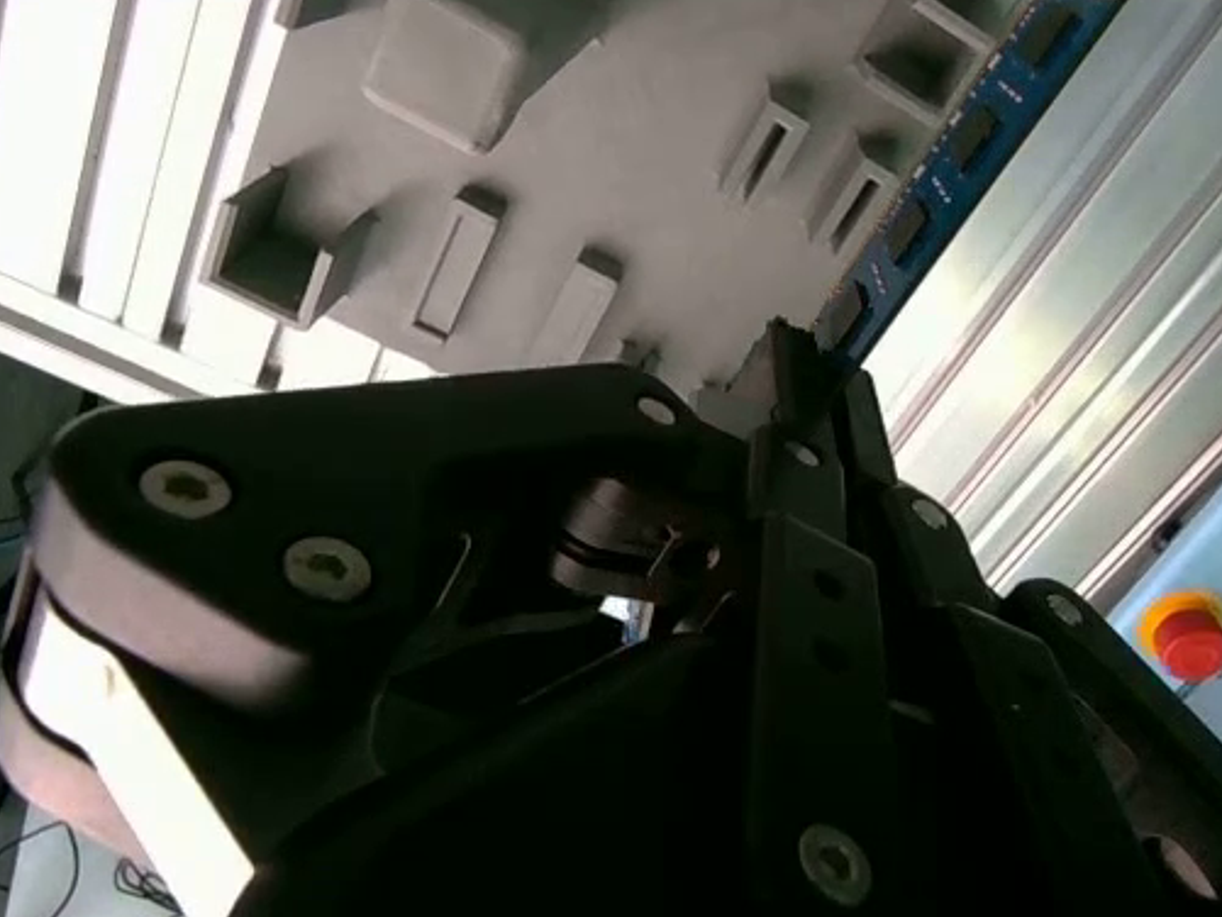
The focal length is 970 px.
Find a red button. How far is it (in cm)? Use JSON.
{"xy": [1193, 647], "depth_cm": 38.8}
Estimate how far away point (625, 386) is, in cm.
11.9
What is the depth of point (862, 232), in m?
0.33
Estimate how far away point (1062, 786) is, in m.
0.09
